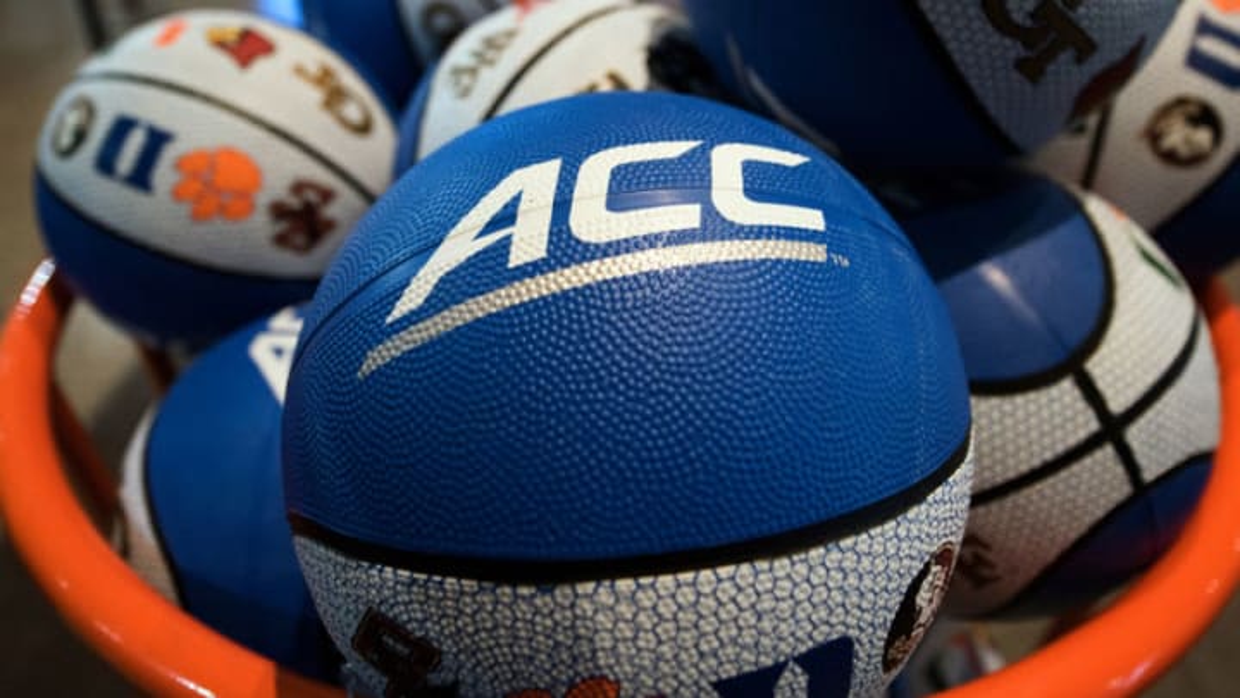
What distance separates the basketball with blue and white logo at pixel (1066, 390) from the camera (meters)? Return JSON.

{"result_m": 0.796}

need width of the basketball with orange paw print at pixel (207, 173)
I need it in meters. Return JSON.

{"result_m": 0.236}

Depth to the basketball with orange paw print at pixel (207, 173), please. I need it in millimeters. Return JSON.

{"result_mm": 1001}

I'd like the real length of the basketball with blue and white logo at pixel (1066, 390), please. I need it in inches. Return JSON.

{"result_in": 8.8}

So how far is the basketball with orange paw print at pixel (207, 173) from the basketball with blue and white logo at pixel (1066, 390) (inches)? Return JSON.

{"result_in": 21.8}

